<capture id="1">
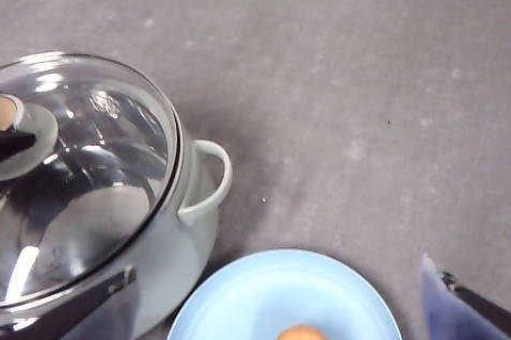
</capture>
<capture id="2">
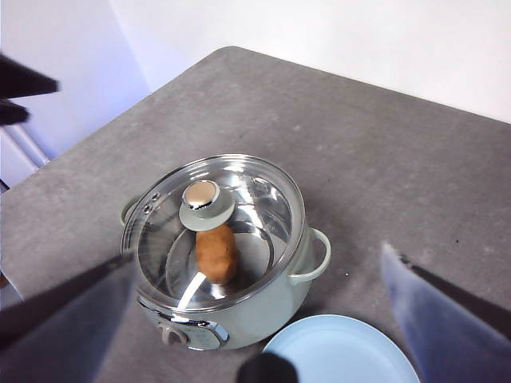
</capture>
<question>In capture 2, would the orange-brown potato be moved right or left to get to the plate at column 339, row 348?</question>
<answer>Right.</answer>
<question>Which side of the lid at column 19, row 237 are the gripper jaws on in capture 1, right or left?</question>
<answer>Right.</answer>
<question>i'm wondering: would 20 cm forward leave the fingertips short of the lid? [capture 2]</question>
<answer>Yep.</answer>
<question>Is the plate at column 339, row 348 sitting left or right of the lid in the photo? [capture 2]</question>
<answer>Right.</answer>
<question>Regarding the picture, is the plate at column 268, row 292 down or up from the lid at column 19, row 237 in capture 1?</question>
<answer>Down.</answer>
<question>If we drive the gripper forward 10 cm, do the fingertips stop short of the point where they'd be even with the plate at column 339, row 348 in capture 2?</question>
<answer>Yep.</answer>
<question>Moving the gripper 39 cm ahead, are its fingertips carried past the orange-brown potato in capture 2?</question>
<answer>Yep.</answer>
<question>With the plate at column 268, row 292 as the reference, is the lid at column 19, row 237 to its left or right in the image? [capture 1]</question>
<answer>Left.</answer>
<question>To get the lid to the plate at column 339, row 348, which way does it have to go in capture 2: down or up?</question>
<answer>Down.</answer>
